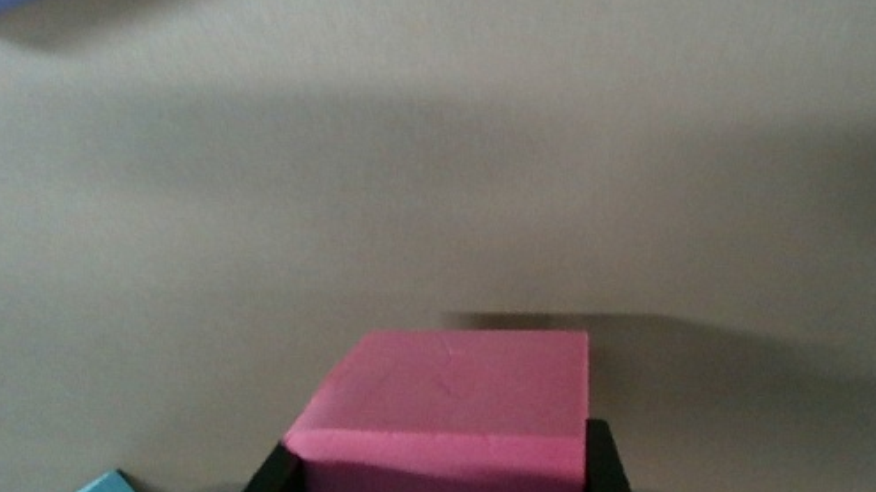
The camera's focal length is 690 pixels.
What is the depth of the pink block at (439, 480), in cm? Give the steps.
Actual size ≈ 5.1 cm
Edges: (308, 480), (583, 480)
Size in pixels = 583 - 308 = 275 px
Depth = focal length × actual size / size in pixels = 690 × 5.1 / 275 = 12.8 cm
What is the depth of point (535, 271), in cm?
20.9
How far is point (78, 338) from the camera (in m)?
0.244
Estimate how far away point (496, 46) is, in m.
0.195
